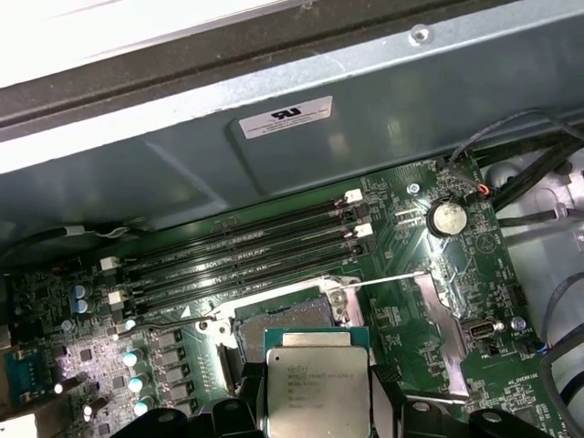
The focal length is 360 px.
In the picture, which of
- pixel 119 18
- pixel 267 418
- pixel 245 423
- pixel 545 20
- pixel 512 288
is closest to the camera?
pixel 545 20

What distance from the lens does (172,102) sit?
78 millimetres

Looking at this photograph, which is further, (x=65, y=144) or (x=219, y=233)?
(x=219, y=233)

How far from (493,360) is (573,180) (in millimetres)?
129

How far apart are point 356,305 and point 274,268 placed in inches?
2.08

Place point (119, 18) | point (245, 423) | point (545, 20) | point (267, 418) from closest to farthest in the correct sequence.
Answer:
point (545, 20) → point (245, 423) → point (267, 418) → point (119, 18)

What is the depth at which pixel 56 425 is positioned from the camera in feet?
0.662

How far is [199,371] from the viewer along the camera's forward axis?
216 mm

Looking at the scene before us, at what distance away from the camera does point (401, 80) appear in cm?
11.2

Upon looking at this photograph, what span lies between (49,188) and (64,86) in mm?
64

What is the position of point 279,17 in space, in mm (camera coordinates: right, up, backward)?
(-2, 45, -78)

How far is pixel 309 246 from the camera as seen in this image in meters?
0.220

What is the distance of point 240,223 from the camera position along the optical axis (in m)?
0.225

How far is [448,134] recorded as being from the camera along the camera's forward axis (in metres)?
0.193

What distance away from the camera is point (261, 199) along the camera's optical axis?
222 millimetres

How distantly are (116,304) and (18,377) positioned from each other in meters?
0.071

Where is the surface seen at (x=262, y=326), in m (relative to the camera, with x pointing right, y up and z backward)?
(-0.017, -0.061, -0.215)

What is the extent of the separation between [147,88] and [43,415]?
0.205 meters

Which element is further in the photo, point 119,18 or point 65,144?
point 119,18

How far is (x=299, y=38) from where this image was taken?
0.078 metres

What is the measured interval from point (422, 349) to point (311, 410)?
0.318ft

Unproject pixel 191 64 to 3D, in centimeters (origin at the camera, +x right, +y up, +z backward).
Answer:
(-2.1, 3.4, -7.7)

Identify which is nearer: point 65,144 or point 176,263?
point 65,144
